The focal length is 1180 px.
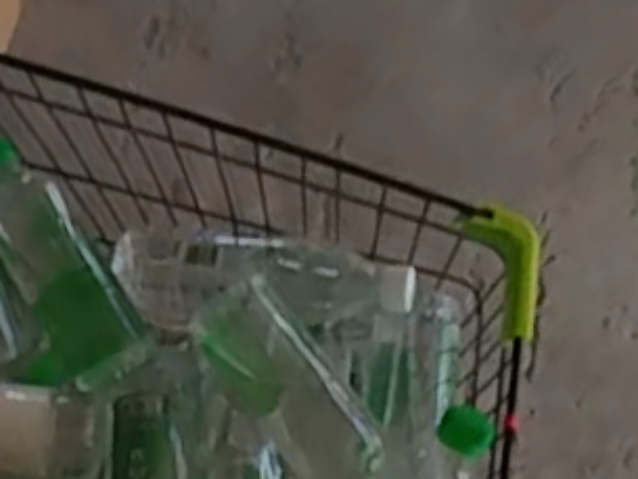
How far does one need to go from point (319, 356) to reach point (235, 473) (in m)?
0.108

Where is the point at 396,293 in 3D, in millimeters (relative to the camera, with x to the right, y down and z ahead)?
(54, 38, 834)

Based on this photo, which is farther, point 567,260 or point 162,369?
point 567,260

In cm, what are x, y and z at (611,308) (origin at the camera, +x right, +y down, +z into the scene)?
(36.8, 8.8, 153.7)

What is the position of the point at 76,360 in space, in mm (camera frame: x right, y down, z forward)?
(-185, 92, 887)

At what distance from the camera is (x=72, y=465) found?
78.2 centimetres

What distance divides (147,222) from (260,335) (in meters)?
0.132

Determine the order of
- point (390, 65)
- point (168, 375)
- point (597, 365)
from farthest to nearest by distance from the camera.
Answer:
1. point (390, 65)
2. point (597, 365)
3. point (168, 375)

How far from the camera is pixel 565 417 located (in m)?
1.482

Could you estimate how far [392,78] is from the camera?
1.648 metres

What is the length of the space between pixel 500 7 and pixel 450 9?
67mm

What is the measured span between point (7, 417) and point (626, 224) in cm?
99.8

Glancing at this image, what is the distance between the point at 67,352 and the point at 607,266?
34.48 inches

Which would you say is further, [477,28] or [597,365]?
[477,28]

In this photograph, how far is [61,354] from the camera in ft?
2.893

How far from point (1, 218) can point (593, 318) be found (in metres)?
0.890

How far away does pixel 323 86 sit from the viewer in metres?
1.649

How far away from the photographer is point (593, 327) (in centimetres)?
152.7

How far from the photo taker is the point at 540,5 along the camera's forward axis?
65.61 inches

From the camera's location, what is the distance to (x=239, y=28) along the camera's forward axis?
166.1 centimetres

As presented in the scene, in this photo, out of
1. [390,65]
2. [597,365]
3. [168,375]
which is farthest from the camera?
[390,65]

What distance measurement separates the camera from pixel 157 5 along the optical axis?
5.482ft

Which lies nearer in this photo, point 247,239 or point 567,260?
point 247,239
